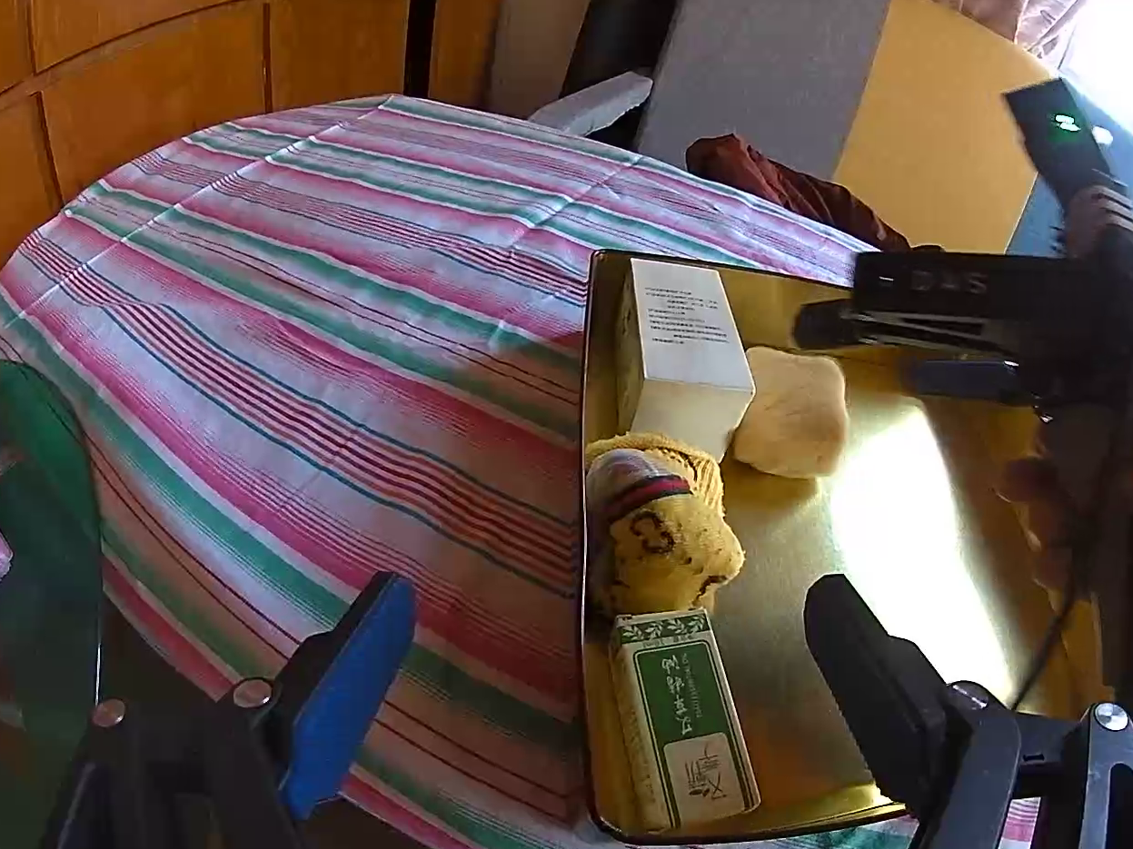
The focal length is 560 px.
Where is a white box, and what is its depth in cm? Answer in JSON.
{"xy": [684, 341], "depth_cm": 24.6}
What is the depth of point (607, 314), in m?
0.290
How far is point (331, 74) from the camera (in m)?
0.754
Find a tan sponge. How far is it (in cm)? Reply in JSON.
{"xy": [793, 409], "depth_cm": 25.4}
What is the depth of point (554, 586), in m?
0.213
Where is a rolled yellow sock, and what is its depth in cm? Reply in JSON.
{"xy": [666, 523], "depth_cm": 17.6}
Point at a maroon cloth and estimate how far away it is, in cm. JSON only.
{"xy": [793, 187], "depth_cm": 59.6}
